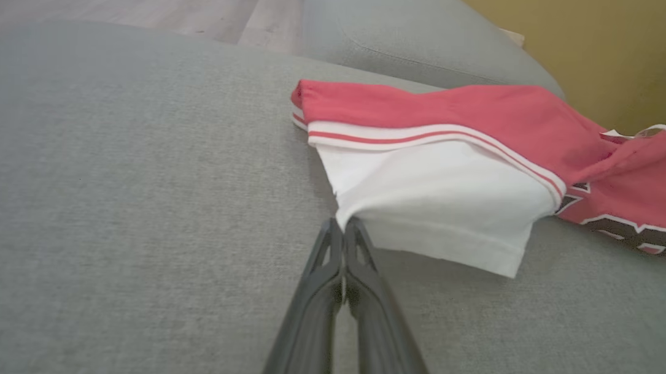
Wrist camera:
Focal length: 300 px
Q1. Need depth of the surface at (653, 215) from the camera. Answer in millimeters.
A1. Close to 190 millimeters.

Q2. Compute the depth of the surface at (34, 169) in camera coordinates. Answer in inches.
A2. Around 6.0 inches.

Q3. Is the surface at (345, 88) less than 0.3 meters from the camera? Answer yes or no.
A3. yes

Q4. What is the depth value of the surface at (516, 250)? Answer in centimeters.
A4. About 15.0 centimeters from the camera.

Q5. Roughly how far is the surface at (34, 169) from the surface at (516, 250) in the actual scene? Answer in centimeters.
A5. It comes to 25.3 centimeters.

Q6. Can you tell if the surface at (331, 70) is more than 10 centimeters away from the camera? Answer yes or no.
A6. yes

